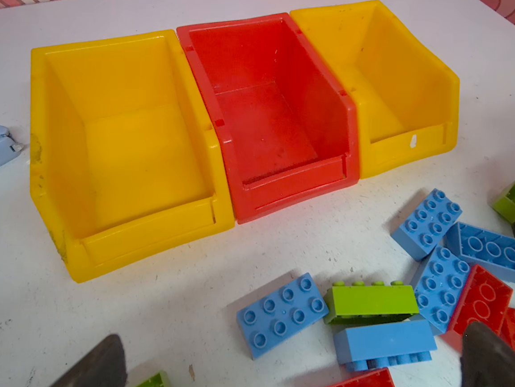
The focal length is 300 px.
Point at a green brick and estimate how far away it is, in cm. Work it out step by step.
Position in the image: (358, 303)
Opposite edges: (326, 303), (416, 302)
Size in pixels = √((416 − 326)² + (303 − 302)²) = 90 px
True size ≈ 6.7 cm
Distance from the camera = focal length × true size / size in pixels = 300 × 6.7 / 90 = 22.3 cm
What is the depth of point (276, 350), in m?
0.23
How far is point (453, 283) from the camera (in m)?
0.24
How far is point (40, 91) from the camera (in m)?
0.23
